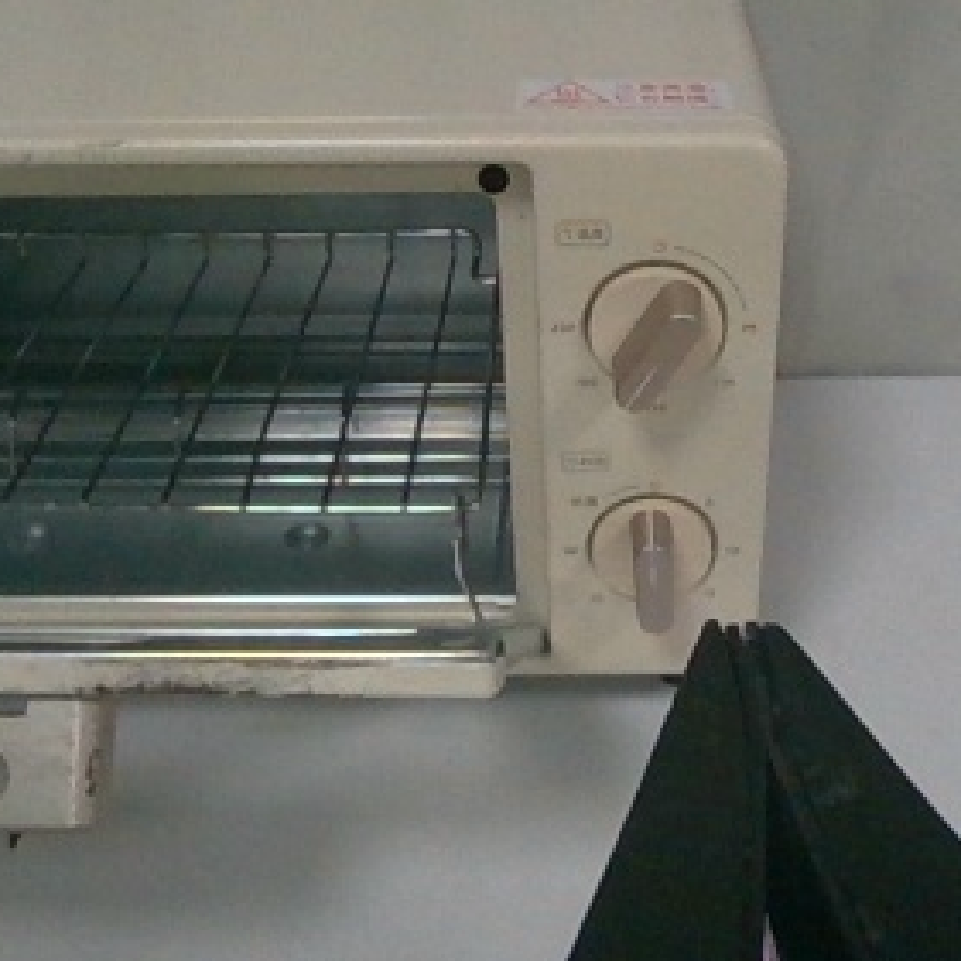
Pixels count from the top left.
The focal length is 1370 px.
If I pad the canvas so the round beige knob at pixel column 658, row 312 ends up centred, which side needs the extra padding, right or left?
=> right
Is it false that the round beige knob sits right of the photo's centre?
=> no
